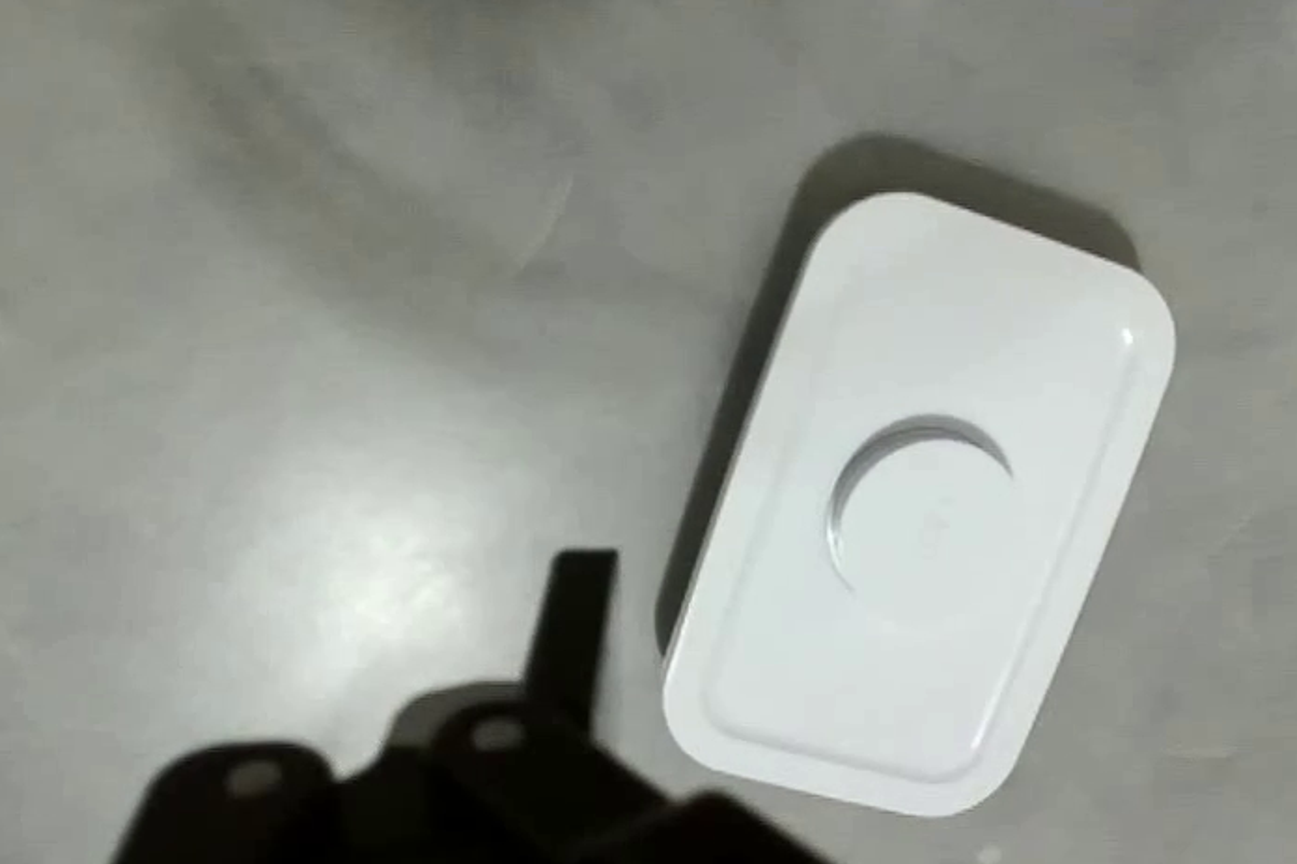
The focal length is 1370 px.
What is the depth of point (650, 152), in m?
0.356
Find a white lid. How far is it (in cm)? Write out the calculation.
Location: (963, 377)
Opposite edges: (813, 792), (1019, 229)
Size in pixels = √((1019 - 813)² + (792 - 229)²) = 600 px
Real size ≈ 16.0 cm
Distance from the camera = focal length · real size / size in pixels = 1370 · 16.0 / 600 = 36.5 cm
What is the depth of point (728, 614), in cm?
35.7
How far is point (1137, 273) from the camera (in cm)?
35.5
